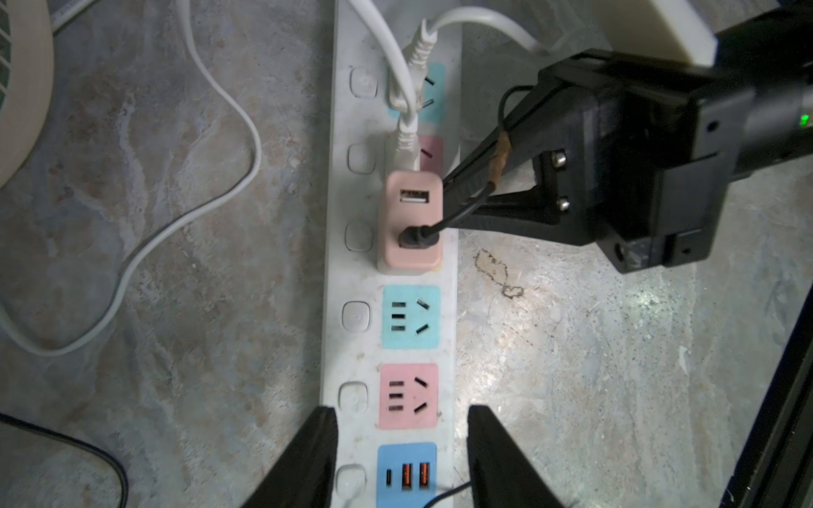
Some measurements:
how far ahead of the gripper tips is the black USB plug located at 416,238 along its axis
A) 29.8 cm
B) 8.0 cm
C) 4.2 cm
D) 15.5 cm
C)
For a student exercise: find the displacement, in the gripper frame, from the fingertips to the pink adapter located at 412,207.
A) 0.4 cm right; 5.1 cm down; 5.2 cm forward
B) 0.4 cm right; 5.1 cm up; 5.2 cm forward
B)
Tell me the sideways offset of the black USB plug located at 416,238 relative to the end effector.
0.5 cm right
In the wrist cam view, is the black USB plug located at 416,238 up or down from where the gripper points, and by how much?
A) 4.3 cm up
B) 4.3 cm down
A)
